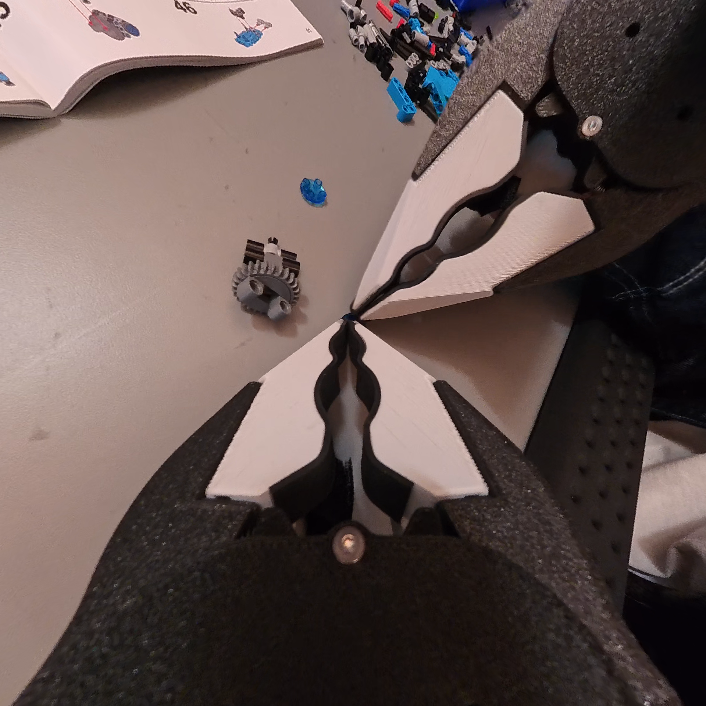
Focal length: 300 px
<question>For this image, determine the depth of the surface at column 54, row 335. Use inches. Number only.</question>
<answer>4.2</answer>
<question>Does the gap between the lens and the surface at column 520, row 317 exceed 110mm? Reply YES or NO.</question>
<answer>YES.</answer>
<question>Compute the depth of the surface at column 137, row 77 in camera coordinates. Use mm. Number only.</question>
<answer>145</answer>
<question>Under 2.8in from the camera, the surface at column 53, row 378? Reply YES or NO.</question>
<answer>NO.</answer>
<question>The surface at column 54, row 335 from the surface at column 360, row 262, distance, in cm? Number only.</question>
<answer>14.2</answer>
